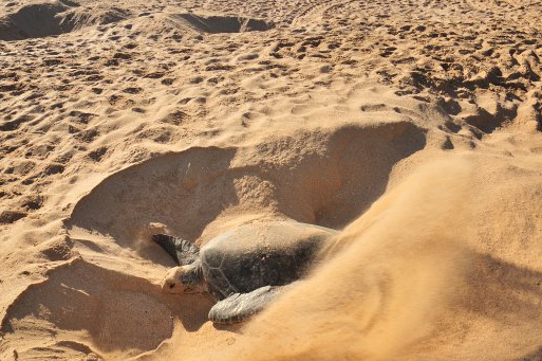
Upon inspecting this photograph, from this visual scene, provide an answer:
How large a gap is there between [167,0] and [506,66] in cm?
761

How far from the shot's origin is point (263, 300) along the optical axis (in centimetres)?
279

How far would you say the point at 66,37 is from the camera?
302 inches

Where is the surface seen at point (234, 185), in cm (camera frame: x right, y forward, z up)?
(-31, 384, -4)

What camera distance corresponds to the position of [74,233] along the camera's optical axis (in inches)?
134

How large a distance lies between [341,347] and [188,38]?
6.20 meters

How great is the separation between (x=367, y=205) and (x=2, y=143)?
362 centimetres

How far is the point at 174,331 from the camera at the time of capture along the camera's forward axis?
9.93 feet

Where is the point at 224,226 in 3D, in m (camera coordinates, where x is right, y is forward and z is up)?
(-0.37, 3.63, -0.37)

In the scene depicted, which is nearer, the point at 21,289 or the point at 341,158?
the point at 21,289

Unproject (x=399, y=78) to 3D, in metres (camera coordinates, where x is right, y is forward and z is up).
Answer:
(1.55, 5.10, 1.22)

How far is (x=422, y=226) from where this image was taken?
2862 mm

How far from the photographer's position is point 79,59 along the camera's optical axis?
6584 mm

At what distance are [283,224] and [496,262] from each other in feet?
4.66

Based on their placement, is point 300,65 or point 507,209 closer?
point 507,209

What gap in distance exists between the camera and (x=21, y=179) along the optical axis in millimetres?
4001

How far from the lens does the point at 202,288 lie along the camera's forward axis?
3.15 metres

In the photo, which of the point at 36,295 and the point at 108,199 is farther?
the point at 108,199

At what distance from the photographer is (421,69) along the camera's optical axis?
5371 mm

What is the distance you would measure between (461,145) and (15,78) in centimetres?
562

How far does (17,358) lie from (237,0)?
9113mm

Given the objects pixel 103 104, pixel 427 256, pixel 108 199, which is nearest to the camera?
pixel 427 256

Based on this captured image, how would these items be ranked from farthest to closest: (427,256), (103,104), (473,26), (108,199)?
1. (473,26)
2. (103,104)
3. (108,199)
4. (427,256)
